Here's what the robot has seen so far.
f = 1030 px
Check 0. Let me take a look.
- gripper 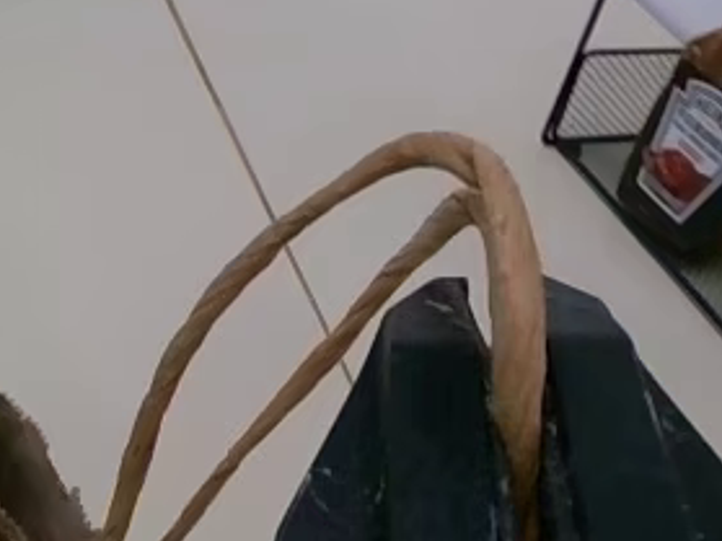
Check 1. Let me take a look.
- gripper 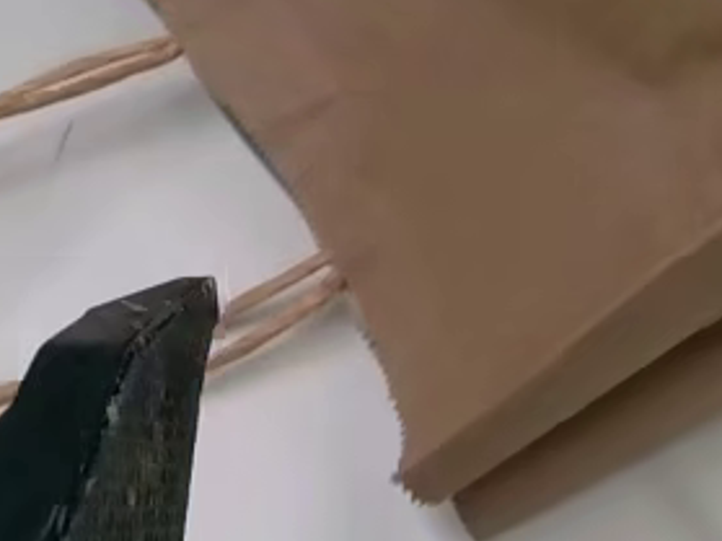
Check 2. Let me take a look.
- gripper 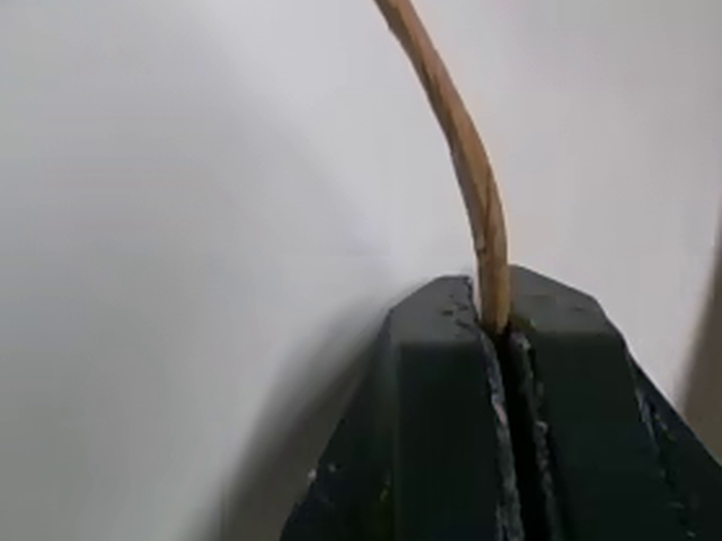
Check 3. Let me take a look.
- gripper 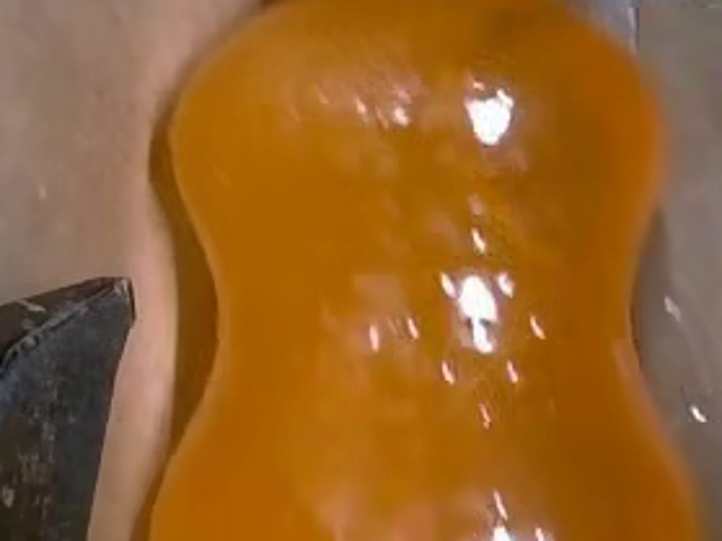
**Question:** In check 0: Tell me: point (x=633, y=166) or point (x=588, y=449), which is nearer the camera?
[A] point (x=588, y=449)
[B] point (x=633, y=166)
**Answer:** A

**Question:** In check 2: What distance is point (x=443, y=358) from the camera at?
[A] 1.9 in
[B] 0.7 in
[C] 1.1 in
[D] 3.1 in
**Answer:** D

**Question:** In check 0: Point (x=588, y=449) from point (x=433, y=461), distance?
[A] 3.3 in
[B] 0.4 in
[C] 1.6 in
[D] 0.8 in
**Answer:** B

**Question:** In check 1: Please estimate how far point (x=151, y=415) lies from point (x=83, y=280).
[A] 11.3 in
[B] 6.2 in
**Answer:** B

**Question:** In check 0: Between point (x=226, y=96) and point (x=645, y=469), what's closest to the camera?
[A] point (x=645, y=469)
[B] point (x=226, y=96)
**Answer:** A

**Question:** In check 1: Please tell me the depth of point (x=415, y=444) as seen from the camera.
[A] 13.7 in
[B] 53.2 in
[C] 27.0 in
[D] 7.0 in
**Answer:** D

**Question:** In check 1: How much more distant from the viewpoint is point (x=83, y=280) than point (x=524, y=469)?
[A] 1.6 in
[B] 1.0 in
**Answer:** A

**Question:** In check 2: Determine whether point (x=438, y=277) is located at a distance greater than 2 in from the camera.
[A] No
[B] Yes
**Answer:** B

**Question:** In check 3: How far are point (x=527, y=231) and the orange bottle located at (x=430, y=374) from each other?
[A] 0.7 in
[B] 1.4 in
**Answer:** A

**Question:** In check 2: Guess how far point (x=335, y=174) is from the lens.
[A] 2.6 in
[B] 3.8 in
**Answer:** B

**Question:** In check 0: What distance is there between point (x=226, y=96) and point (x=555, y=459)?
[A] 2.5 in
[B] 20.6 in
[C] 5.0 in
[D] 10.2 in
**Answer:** B

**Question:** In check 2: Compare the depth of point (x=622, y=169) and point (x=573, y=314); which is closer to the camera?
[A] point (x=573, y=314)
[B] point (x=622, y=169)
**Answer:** A

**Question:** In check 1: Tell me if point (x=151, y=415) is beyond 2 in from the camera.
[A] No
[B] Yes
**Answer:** B

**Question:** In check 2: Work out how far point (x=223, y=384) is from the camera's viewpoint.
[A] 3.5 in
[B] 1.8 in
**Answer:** A

